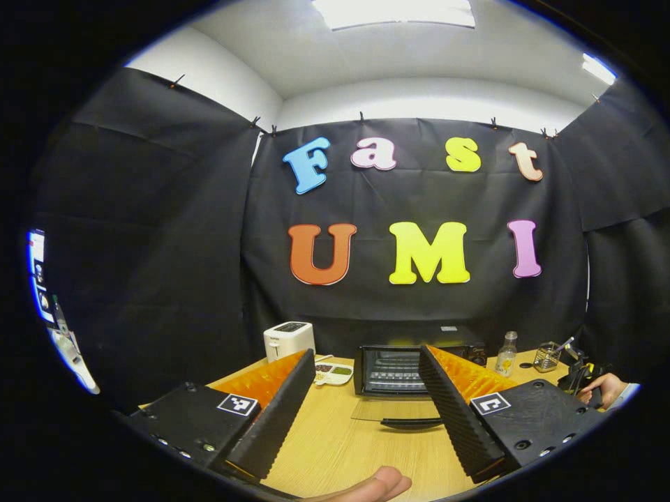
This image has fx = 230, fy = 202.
the electric oven at (x=394, y=369) z distance from camera (mm)	577
the small bottle at (x=506, y=354)/the white toaster at (x=289, y=339) farther from lens	white toaster
line length the small bottle at (x=506, y=354) to the oven door at (x=394, y=410) (mm)	359
line length the electric oven at (x=394, y=369) to the white toaster at (x=289, y=339) (mm)	349
depth to the oven door at (x=394, y=410) (mm)	410
camera-to-spot at (x=460, y=159) distance (mm)	916
